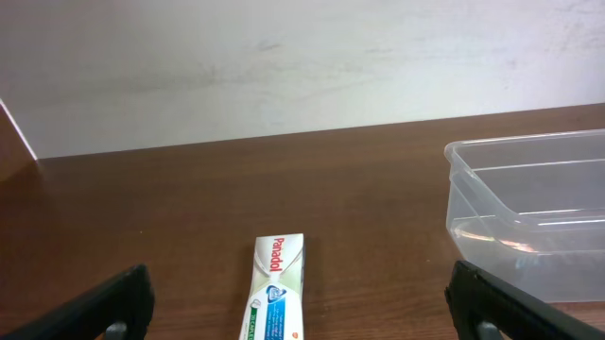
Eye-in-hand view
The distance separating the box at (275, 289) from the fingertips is 17.8 centimeters.
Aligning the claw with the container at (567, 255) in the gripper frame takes 19.6 centimeters to the right and 8.3 centimeters down.
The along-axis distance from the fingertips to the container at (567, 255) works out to 10.4 centimeters.
